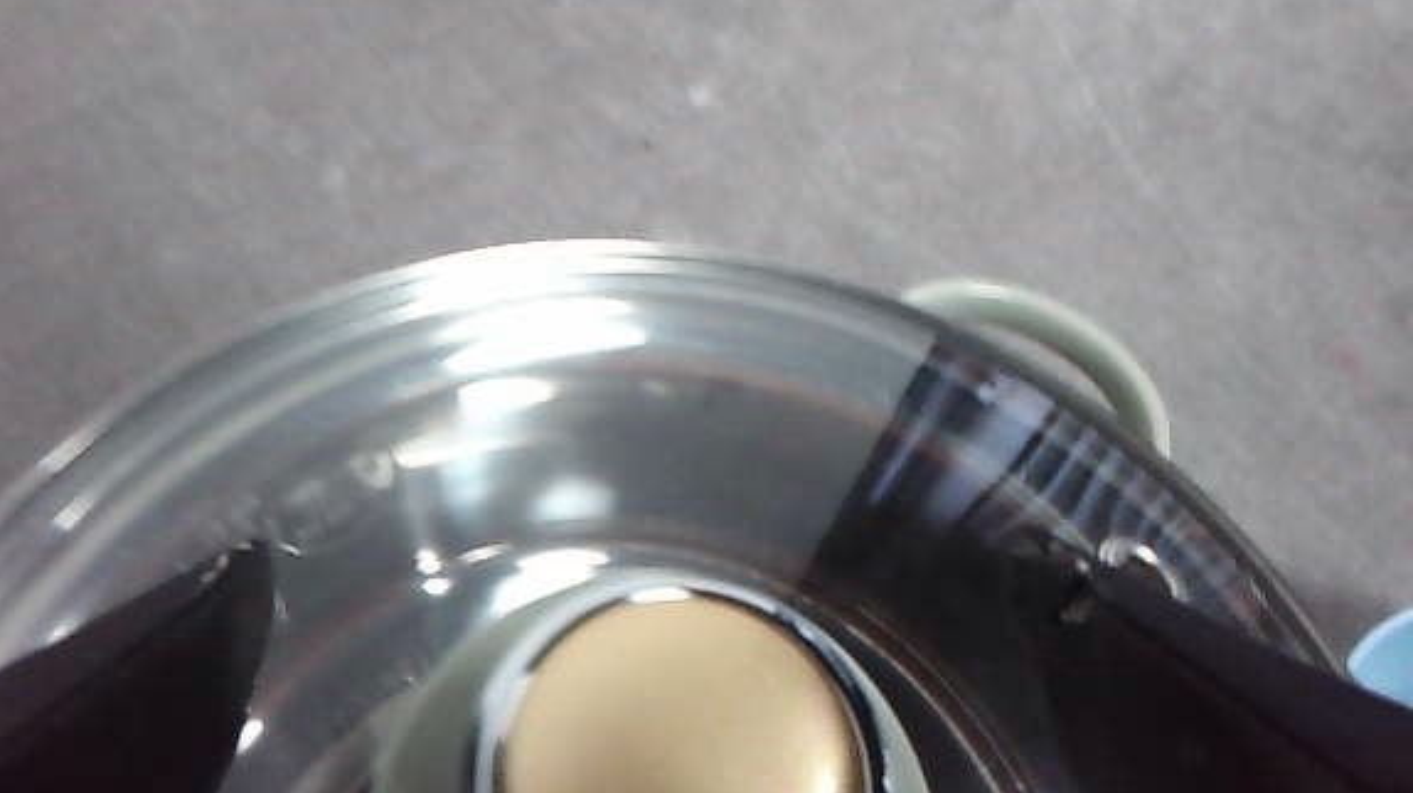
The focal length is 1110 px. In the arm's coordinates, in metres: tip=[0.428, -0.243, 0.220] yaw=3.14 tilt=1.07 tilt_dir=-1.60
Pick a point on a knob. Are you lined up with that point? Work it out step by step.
Knob: pixel (680, 767)
Spot straight below the gripper: (650, 638)
Offset right in the picture ≈ 0.003 m
Offset up in the picture ≈ -0.015 m
Picture right, in the arm's axes = (cos(yaw), sin(yaw)) = (cos(3.14), sin(3.14)) = (-1.000, 0.002)
Picture up, in the arm's axes = (-sin(yaw), cos(yaw)) = (-0.002, -1.000)
Move = offset right × picture right + offset up × picture up = 0.003 × (-1.000, 0.002) + (-0.015) × (-0.002, -1.000) = (-0.003, 0.015) m
Target = tip + move = (0.428, -0.243) + (-0.003, 0.015) = (0.425, -0.228) m
Length of the move = √((-0.003)² + 0.015²) = 0.015 m
Lined up (within 0.02 m)? 0.015 < 0.02, so yes
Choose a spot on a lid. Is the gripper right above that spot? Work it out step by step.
Lid: pixel (579, 370)
Spot straight below the gripper: (650, 638)
Offset right in the picture ≈ -0.011 m
Offset up in the picture ≈ 0.083 m
Picture right, in the arm's axes = (cos(yaw), sin(yaw)) = (cos(3.14), sin(3.14)) = (-1.000, 0.002)
Picture up, in the arm's axes = (-sin(yaw), cos(yaw)) = (-0.002, -1.000)
Move = offset right × picture right + offset up × picture up = -0.011 × (-1.000, 0.002) + 0.083 × (-0.002, -1.000) = (0.011, -0.083) m
Target = tip + move = (0.428, -0.243) + (0.011, -0.083) = (0.439, -0.326) m
Length of the move = √(0.011² + (-0.083)²) = 0.084 m
Lined up (within 0.02 m)? 0.084 ≥ 0.02, so no
